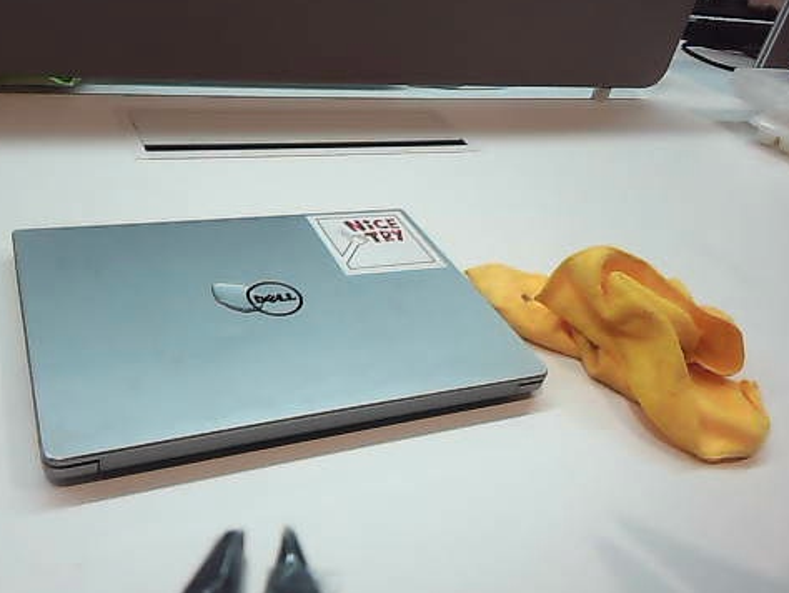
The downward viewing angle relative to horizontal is 34 deg.
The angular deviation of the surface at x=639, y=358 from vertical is 19 deg.
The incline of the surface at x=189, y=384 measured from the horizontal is 0 deg.
